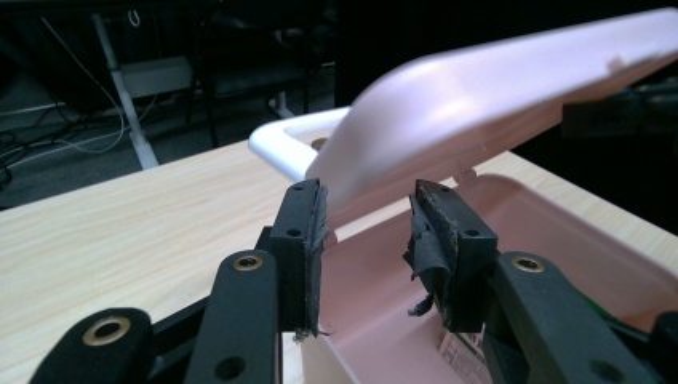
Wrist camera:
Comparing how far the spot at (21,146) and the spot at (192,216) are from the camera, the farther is the spot at (21,146).
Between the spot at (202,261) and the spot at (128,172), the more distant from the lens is the spot at (128,172).
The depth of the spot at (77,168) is 5.0 ft.
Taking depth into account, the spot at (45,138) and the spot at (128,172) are 1.8 ft apart.
